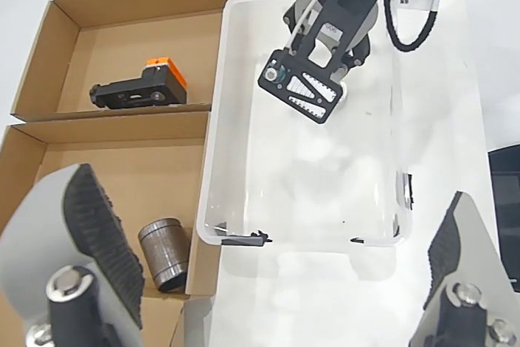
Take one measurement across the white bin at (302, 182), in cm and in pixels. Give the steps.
Physical size ≈ 22.0 cm
Edges: (211, 114), (399, 126)
Apparent size = sqrt((399 - 211)^2 + (126 - 114)^2) = 188 px
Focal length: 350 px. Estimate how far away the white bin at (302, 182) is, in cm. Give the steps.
Depth = focal length * physical size / apparent size = 350 * 22.0 / 188 = 41.0 cm
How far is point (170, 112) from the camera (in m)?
0.438
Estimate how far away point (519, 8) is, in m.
1.110
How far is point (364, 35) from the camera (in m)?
0.327
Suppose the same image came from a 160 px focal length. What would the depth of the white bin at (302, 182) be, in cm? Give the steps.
Depth = focal length * physical size / apparent size = 160 * 22.0 / 188 = 18.7 cm
